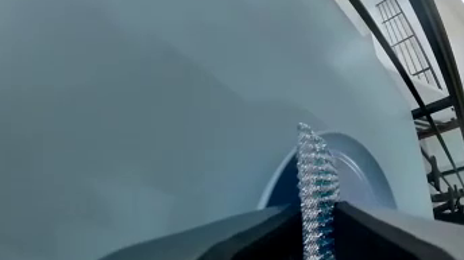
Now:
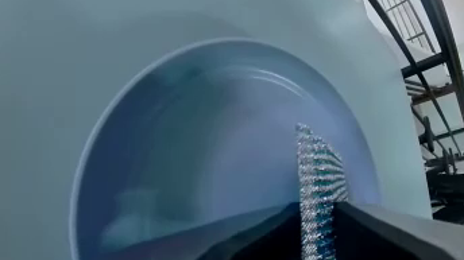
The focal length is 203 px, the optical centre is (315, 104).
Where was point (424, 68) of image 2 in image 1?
[432, 110]
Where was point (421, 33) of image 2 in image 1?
[427, 68]
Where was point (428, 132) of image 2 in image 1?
[434, 170]
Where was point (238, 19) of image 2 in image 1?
[299, 97]
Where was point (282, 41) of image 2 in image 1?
[328, 110]
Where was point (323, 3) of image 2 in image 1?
[351, 63]
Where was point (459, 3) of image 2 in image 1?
out of view
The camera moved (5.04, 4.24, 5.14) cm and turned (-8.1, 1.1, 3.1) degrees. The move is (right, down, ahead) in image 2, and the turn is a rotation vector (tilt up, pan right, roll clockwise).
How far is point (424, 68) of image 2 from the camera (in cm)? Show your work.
In image 1: (432, 110)
Lens distortion: too large to triangulate
Estimated depth ≈ 106.7 cm
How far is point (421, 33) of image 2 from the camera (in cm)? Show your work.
In image 1: (427, 68)
Lens distortion: too large to triangulate
Estimated depth ≈ 463.1 cm
